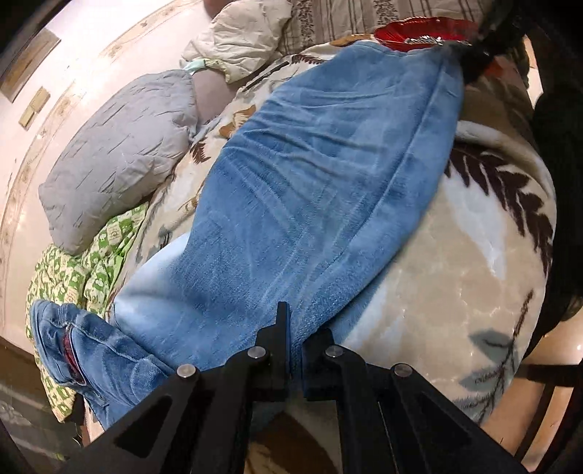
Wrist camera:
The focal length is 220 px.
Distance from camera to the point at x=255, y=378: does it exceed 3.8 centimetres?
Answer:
Yes
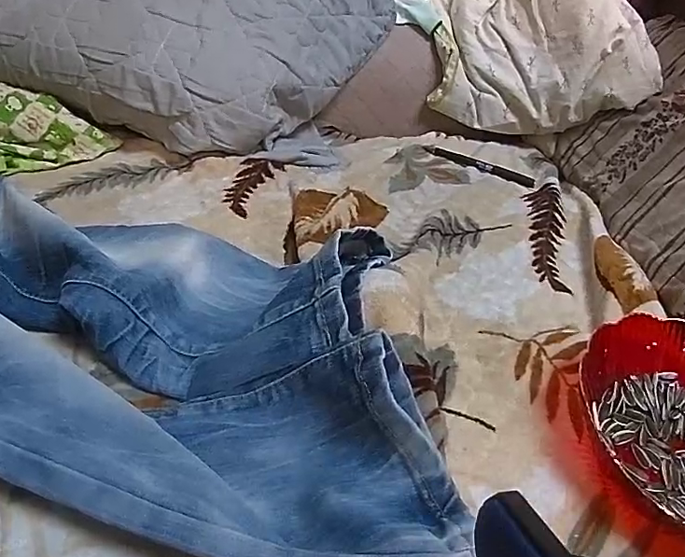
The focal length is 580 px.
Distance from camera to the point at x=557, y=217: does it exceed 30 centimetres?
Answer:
Yes
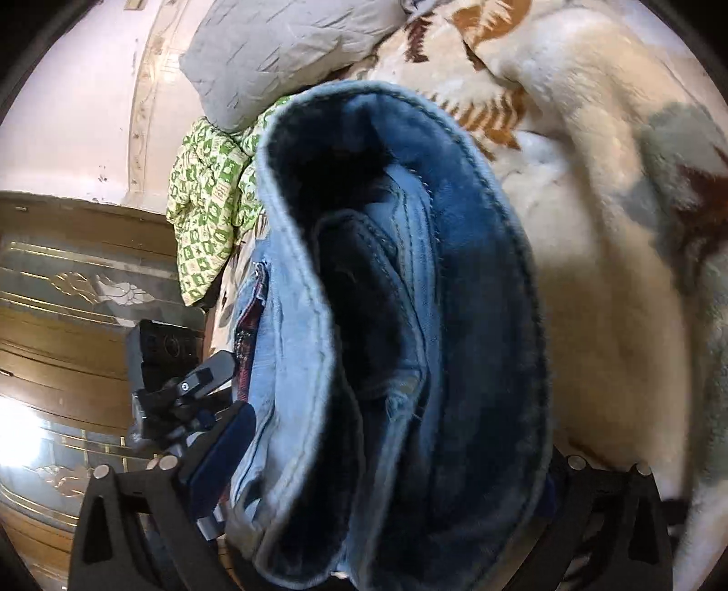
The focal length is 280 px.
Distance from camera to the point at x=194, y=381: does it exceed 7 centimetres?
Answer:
Yes
